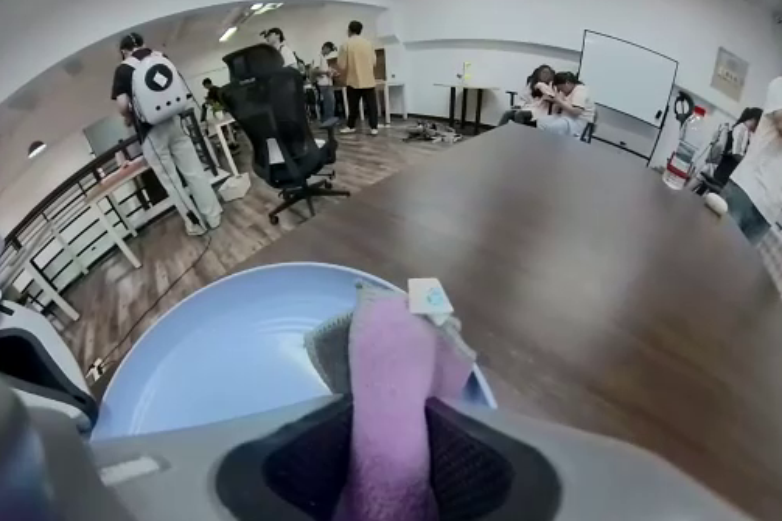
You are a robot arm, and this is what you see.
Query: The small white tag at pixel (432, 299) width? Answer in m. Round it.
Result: ~0.02 m
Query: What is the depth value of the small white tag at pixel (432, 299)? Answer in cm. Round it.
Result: ~12 cm
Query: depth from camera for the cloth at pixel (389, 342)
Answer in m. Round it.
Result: ~0.11 m
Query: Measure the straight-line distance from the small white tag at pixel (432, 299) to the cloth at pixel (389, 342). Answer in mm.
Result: ~31 mm
